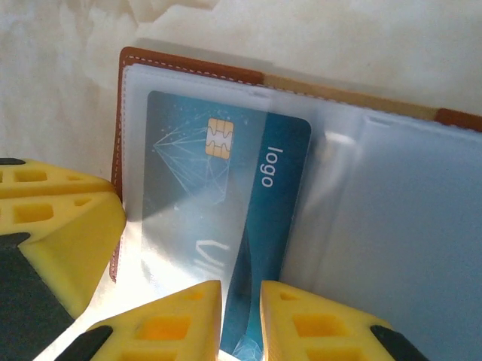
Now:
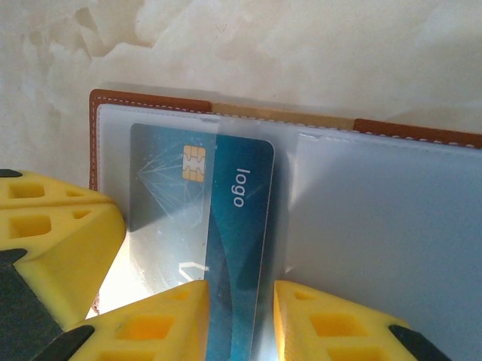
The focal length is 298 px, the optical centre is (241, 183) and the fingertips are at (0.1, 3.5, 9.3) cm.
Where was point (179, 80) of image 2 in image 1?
[245, 47]
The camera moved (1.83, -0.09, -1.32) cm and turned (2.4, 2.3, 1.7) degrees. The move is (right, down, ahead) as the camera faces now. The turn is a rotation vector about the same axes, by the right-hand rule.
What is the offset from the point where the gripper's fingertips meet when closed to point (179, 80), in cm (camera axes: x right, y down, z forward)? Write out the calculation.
In image 1: (245, 47)
Lens distortion: small
Corrected for the turn = (245, 47) rotated by (-2.4, -2.3, -1.7) degrees = (229, 62)
Disparity in x = 229 - 179 = 50 px
Pixels from centre = 229 - 241 = -12 px
Depth = (focal length * move right - pixels from centre * move ahead) / disparity = (298 * 1.83 - (-12) * (-1.32)) / 50 = (545.34 - 15.84) / 50 = 529.5 / 50 = 10.6 cm
Right of the camera = (x - centre x) * depth / focal length = (179 - 241) * 10.6 / 298 = -2.2 cm
Down from the camera = (y - centre y) * depth / focal length = (80 - 183) * 10.6 / 298 = -3.7 cm
Offset = (right, down, depth) - fingertips = (-2.2, -3.7, 10.6) - (0.1, 3.5, 9.3) = (-2.3, -7.2, 1.3) cm
If I closed now, would that point be between the fingertips? no
